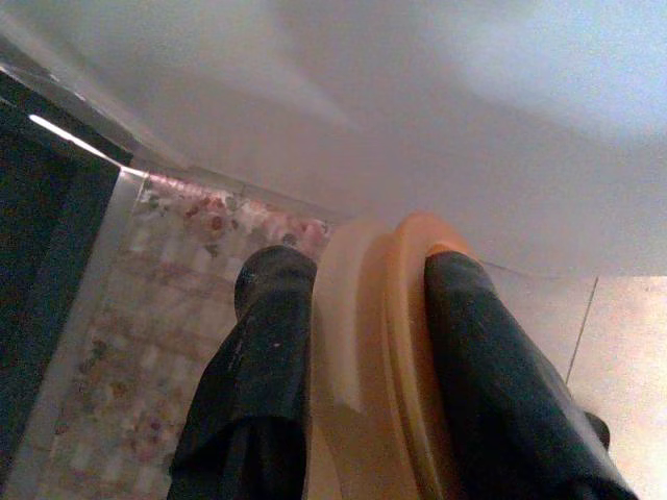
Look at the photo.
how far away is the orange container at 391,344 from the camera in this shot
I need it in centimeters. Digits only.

6.6

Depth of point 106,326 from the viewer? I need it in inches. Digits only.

25.4

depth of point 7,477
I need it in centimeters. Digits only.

62.8

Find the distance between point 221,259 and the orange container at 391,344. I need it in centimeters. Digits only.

61.4

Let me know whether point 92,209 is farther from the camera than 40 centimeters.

Yes.

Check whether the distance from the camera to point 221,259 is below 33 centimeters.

No.

